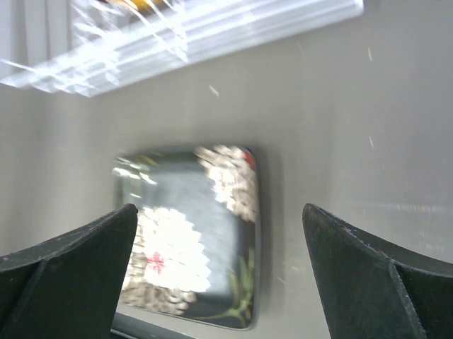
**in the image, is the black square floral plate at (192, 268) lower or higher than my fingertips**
Lower.

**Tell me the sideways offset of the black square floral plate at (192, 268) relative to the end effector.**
3.6 cm left.

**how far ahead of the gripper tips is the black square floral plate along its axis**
4.3 cm.

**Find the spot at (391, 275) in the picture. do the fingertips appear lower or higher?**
Higher.

